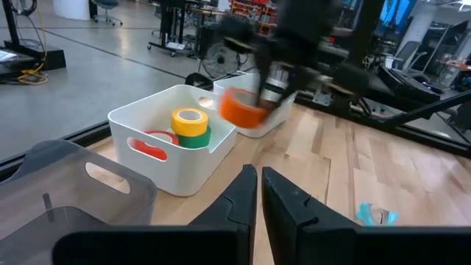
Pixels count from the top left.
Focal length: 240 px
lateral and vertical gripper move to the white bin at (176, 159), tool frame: Left 8.3 cm / down 6.9 cm
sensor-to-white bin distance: 28.5 cm
